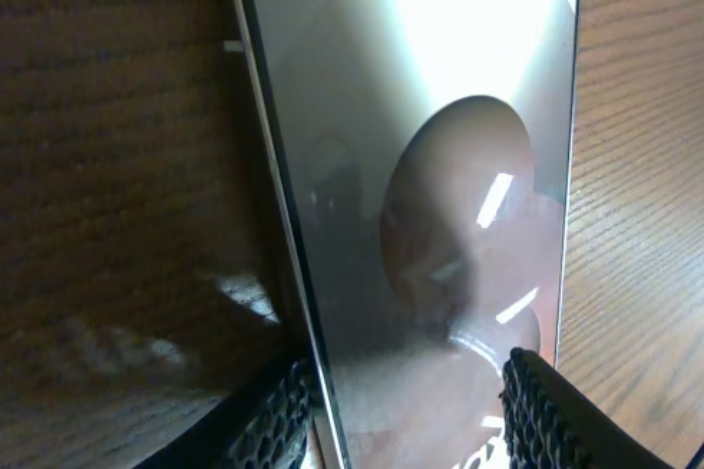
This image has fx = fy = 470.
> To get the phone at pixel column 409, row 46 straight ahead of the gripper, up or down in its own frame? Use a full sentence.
In the gripper's own frame, the vertical direction toward the phone at pixel column 409, row 46 is up.
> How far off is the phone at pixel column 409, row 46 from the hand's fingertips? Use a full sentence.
The distance separating the phone at pixel column 409, row 46 from the fingertips is 6.4 cm.
